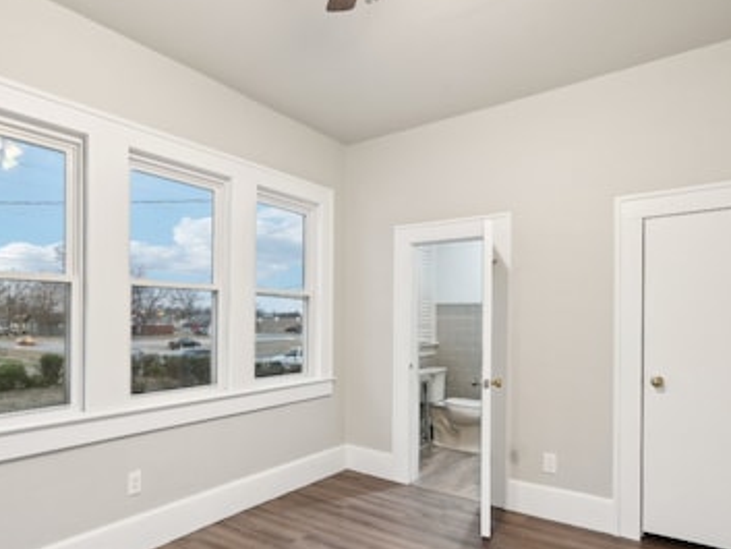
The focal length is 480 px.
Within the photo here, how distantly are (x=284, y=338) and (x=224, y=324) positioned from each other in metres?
0.67

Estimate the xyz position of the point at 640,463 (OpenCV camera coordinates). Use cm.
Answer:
(155, 110, 283)

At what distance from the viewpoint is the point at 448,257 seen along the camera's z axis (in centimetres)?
583

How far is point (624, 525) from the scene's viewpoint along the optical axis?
2821mm

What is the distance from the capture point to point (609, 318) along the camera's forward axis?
9.82 ft

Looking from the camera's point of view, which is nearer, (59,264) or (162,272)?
(59,264)

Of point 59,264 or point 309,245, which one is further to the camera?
point 309,245

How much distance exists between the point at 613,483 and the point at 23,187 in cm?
355

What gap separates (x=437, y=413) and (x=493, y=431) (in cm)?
150

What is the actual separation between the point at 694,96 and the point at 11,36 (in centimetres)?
343

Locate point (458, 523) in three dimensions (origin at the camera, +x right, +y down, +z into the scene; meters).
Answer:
(0.56, 1.55, 2.92)

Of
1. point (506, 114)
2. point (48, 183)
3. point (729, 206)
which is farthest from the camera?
point (506, 114)

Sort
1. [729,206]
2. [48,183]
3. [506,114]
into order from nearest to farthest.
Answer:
[48,183] < [729,206] < [506,114]

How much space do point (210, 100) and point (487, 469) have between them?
273 centimetres

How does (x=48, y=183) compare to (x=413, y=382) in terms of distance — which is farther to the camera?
(x=413, y=382)

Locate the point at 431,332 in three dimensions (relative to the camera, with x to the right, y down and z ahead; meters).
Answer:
(0.74, 0.71, 5.68)

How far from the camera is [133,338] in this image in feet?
8.49

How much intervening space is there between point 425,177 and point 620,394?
6.42 ft

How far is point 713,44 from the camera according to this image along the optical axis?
2.85m

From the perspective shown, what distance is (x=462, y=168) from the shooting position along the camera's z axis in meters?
3.59

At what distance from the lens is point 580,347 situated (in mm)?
3065

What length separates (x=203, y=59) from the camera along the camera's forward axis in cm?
279

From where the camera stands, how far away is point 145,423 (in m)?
2.46
